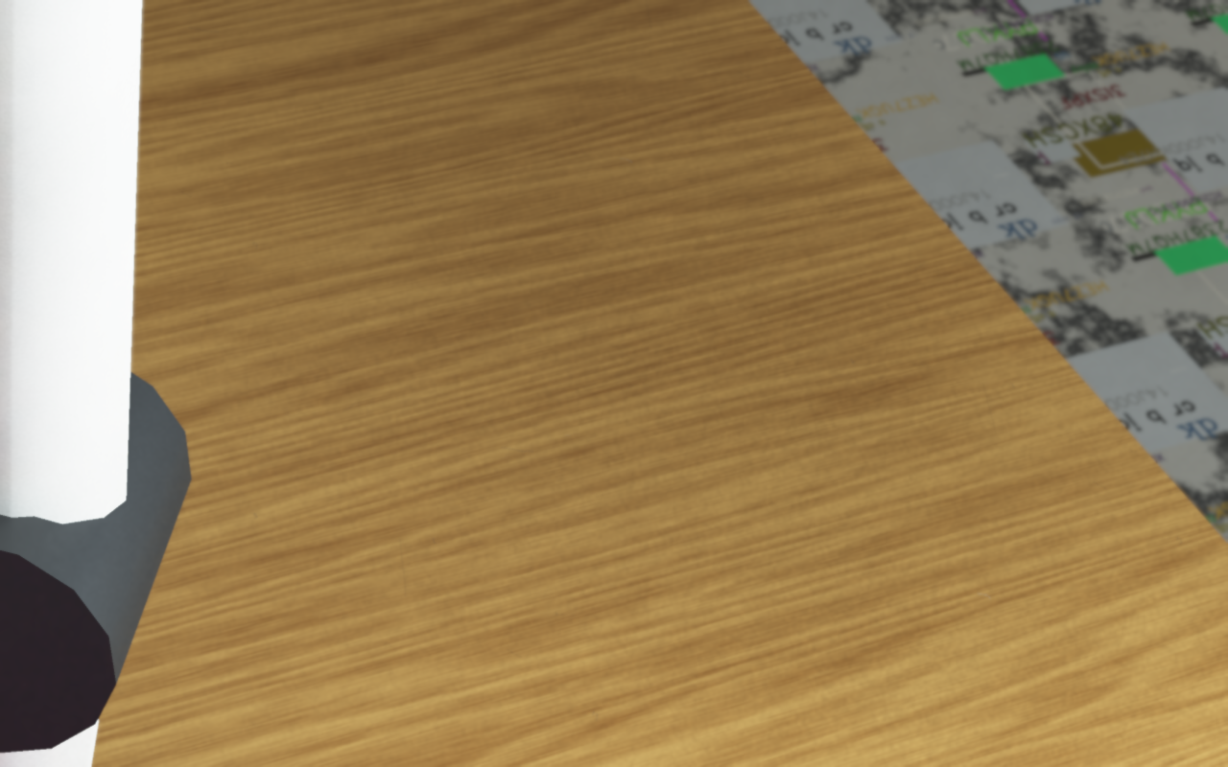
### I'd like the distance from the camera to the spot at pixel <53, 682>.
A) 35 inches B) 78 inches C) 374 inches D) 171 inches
A)

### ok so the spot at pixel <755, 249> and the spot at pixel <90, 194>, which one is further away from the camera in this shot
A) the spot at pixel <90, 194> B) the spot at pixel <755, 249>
B)

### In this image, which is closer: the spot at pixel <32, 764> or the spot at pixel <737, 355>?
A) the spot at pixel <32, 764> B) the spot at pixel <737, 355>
A)

